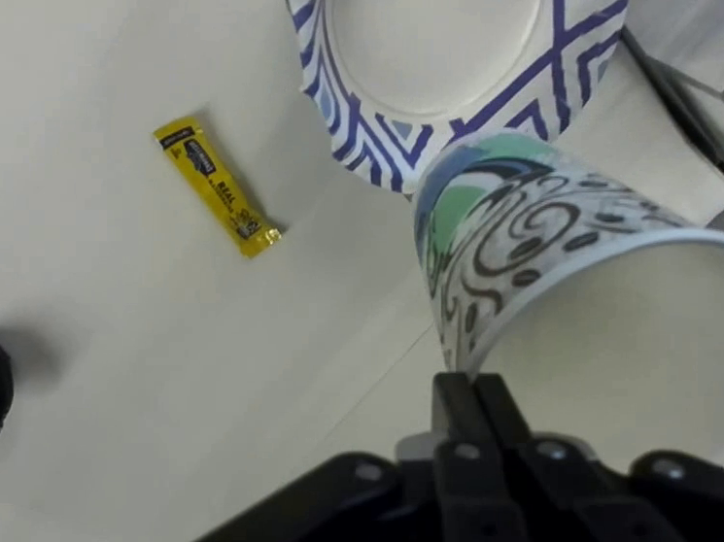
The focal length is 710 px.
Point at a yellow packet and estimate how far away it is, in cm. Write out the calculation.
Position in the image: (187, 148)
Edge pixels: (171, 123), (264, 249)
Apparent span = sqrt((264 - 171)**2 + (249 - 123)**2) = 157 px
Real span ~ 10.5 cm
Distance = focal length * real span / apparent span = 710 * 10.5 / 157 = 47.5 cm
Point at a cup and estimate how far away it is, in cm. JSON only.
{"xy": [636, 363], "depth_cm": 21.3}
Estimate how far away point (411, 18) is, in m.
0.316
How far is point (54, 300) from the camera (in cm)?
47.5
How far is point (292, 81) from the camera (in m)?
0.434
